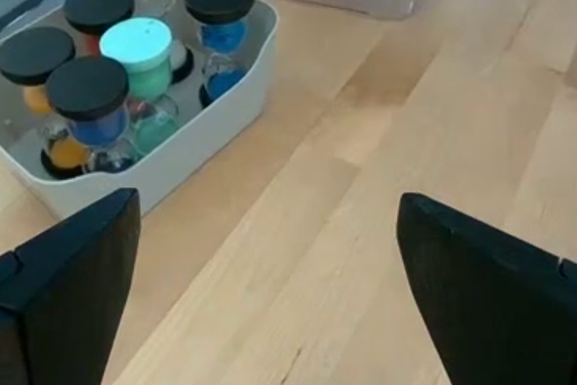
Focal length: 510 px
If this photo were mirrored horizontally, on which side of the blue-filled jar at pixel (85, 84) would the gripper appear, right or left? left
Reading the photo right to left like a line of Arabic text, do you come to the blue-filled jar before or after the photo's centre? after
